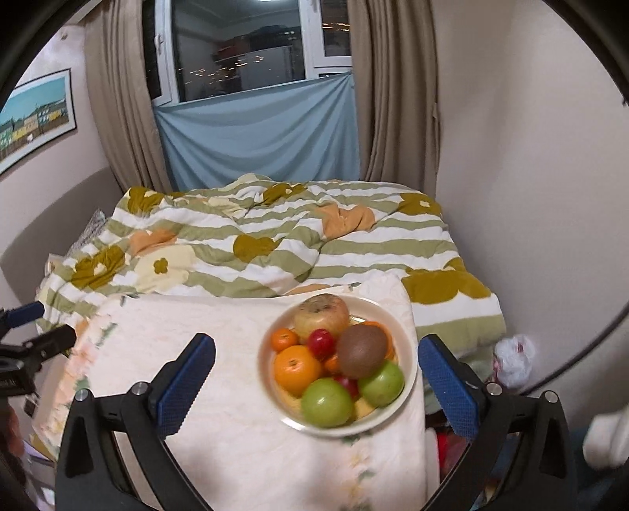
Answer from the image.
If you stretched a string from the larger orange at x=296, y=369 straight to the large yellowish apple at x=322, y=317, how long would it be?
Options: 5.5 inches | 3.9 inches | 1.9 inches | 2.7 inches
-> 2.7 inches
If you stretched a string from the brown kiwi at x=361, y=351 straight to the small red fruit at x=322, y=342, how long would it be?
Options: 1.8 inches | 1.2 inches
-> 1.8 inches
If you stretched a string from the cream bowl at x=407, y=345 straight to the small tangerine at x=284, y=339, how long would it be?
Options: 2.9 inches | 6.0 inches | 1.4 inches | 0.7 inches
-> 6.0 inches
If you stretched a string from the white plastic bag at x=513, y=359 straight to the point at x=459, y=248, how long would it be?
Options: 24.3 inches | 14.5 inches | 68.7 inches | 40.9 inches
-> 24.3 inches
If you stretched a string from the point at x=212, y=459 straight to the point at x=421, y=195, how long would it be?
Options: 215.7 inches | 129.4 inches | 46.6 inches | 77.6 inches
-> 46.6 inches
